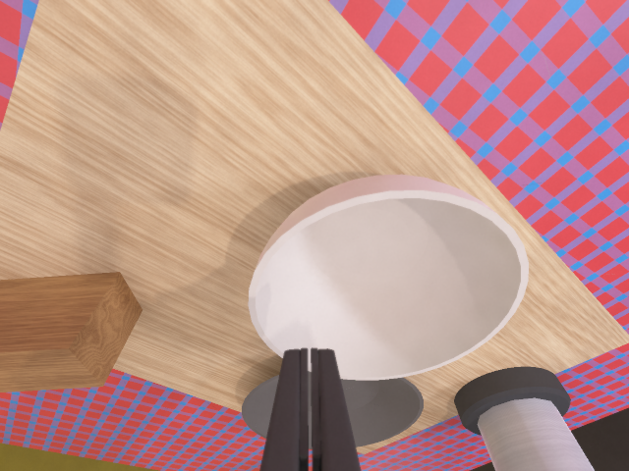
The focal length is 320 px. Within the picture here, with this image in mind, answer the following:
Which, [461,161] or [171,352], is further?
[171,352]

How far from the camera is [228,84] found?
0.131m

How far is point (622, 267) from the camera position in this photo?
0.199 metres

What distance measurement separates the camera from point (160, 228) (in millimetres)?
173

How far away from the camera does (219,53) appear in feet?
0.408

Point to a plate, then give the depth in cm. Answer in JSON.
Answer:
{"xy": [366, 406], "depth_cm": 29.1}

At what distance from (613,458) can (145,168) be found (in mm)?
634

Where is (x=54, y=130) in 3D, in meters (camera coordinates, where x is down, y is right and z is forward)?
(-0.046, -0.115, 0.141)

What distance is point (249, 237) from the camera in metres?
0.179

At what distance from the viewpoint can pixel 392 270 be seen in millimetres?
190

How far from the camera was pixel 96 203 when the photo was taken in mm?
163

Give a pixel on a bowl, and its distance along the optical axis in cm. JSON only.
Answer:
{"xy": [388, 277], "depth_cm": 19.3}

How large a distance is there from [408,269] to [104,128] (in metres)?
0.169

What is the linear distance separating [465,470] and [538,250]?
376 millimetres

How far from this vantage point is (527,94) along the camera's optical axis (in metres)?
0.136

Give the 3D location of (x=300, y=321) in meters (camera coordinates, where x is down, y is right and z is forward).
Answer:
(0.048, -0.008, 0.178)

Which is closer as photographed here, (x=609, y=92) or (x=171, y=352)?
(x=609, y=92)

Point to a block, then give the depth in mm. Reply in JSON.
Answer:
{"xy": [63, 330], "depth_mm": 159}

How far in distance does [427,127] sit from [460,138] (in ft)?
0.058

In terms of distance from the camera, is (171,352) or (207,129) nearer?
(207,129)
